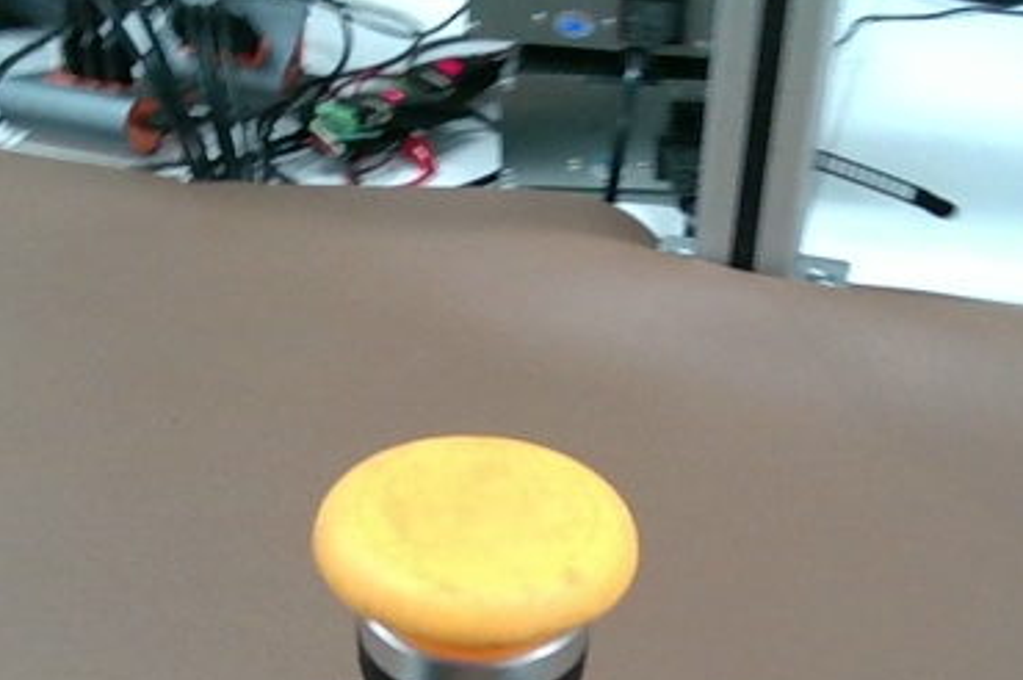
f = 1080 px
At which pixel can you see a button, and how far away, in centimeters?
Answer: (474, 543), 11.9 centimeters
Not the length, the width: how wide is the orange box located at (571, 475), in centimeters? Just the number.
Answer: not in view
